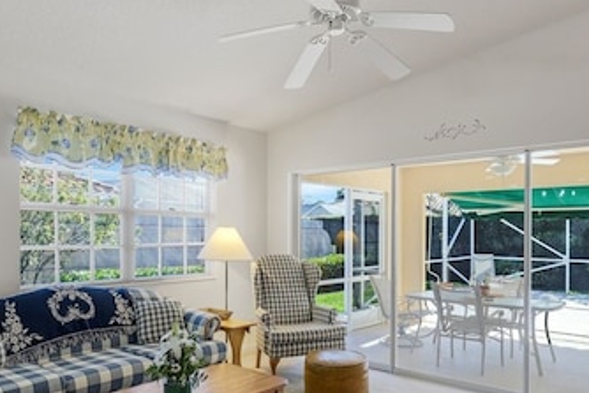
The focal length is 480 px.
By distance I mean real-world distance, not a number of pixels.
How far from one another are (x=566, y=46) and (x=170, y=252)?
380cm

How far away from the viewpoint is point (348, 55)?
3.97 m

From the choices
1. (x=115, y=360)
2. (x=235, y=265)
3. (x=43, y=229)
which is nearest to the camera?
(x=115, y=360)

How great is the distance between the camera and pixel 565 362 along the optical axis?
403 cm

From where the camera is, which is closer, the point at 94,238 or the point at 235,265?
the point at 94,238

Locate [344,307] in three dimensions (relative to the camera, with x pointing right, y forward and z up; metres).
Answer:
(0.57, 5.35, -1.28)

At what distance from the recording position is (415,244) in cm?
463

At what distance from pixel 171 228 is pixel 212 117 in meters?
1.22

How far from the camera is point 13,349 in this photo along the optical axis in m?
3.14

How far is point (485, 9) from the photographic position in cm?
345

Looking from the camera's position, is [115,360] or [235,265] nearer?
[115,360]

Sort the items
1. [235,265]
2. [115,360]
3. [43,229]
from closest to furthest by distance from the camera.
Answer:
[115,360]
[43,229]
[235,265]

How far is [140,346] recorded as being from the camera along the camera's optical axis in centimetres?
364

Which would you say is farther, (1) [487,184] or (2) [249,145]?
(2) [249,145]

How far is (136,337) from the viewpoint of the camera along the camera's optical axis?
12.3 ft

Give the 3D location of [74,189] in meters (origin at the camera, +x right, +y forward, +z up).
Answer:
(-1.84, 4.02, 0.04)

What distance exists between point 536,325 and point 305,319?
6.76 ft

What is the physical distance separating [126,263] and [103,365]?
1.35m

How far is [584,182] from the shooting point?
12.4 feet

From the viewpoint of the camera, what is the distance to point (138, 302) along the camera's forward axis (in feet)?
12.5

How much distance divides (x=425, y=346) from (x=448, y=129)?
81.5 inches

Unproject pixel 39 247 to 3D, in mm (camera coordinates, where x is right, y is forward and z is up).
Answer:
(-2021, 3769, -419)

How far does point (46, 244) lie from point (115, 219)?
2.05ft
